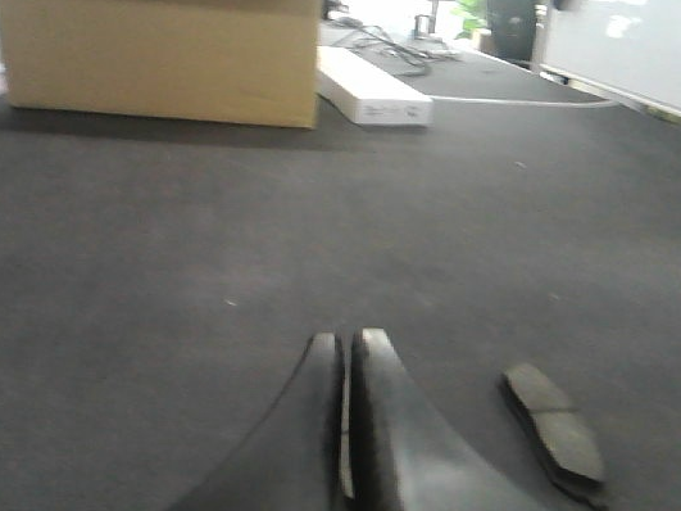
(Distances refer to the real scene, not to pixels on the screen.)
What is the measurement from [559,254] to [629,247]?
0.307 ft

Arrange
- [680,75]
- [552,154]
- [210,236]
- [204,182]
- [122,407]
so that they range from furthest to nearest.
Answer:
1. [680,75]
2. [552,154]
3. [204,182]
4. [210,236]
5. [122,407]

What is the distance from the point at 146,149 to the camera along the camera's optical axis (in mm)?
837

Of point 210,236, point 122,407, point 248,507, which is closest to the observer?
point 248,507

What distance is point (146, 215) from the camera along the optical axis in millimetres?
644

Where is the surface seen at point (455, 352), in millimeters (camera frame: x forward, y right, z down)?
(466, 84, 70)

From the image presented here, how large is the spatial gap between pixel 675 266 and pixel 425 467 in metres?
0.654

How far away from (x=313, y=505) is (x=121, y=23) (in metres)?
0.952

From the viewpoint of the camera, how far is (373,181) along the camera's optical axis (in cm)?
80.3

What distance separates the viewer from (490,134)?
43.13 inches

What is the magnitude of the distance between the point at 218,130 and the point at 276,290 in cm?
50.3

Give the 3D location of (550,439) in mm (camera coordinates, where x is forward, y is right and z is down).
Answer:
(372, 121, 105)

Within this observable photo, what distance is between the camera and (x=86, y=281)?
1.673 ft

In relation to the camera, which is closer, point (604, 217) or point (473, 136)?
point (604, 217)

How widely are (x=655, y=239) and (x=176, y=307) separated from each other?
527mm

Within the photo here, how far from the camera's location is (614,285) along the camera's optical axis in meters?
0.591

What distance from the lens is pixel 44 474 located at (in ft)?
1.099

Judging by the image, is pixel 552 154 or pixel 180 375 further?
pixel 552 154

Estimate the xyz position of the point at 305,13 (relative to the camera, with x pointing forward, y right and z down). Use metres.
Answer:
(0.921, -0.052, -0.359)

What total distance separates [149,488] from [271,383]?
0.104 metres

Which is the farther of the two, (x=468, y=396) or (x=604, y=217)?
(x=604, y=217)

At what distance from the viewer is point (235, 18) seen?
91.2 centimetres

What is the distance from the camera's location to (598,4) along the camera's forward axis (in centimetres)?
158.7
